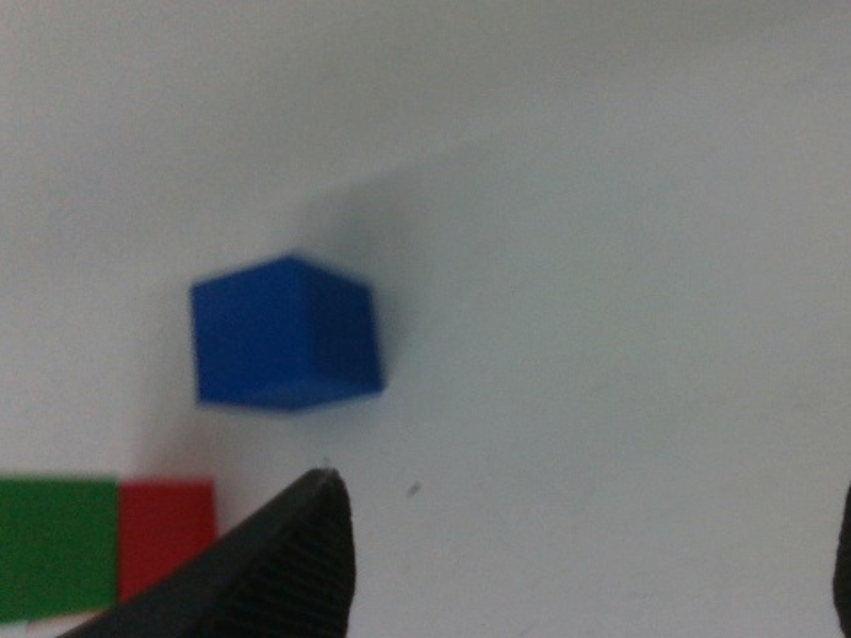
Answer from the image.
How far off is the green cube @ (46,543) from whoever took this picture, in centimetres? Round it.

26 centimetres.

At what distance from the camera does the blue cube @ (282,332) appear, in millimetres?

297 millimetres.

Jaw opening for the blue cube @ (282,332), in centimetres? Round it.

7 centimetres.

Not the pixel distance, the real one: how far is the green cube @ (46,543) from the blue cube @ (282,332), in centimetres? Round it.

10 centimetres.

